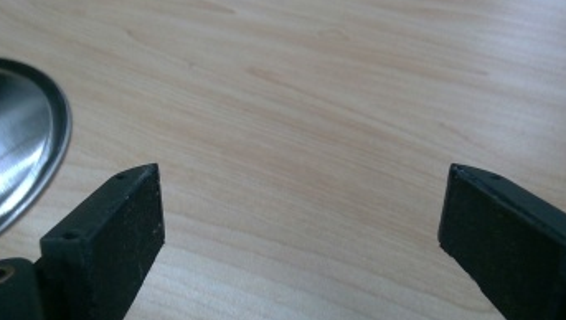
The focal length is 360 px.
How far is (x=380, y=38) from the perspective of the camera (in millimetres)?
247

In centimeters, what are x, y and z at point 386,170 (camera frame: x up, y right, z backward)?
(-0.6, 5.3, -18.4)

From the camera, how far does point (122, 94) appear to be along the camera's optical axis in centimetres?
20.5

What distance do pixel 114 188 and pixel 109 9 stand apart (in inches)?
8.86

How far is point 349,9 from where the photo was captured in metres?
0.267

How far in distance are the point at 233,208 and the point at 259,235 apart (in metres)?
0.018

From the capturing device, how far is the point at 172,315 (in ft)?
0.455

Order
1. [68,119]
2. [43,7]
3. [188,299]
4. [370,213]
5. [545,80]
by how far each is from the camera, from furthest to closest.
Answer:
[43,7], [545,80], [68,119], [370,213], [188,299]

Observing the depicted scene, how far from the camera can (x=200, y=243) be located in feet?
0.514

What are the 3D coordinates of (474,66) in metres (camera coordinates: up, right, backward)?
(0.060, 0.124, -0.235)

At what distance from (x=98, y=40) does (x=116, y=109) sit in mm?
68

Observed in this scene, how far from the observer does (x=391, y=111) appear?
208 mm

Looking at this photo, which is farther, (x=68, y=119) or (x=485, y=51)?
(x=485, y=51)

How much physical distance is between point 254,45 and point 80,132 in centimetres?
11.9

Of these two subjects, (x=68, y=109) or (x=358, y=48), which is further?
(x=358, y=48)

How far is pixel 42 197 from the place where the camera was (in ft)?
0.540

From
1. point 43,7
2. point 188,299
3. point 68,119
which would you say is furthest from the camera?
point 43,7

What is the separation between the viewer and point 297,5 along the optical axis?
266 mm

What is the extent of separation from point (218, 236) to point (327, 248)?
4.8 cm

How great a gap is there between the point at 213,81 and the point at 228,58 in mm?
23

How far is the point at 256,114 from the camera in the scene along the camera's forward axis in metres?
0.201

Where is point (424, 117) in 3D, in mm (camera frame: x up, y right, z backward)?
(24, 81, -207)

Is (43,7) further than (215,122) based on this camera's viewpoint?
Yes
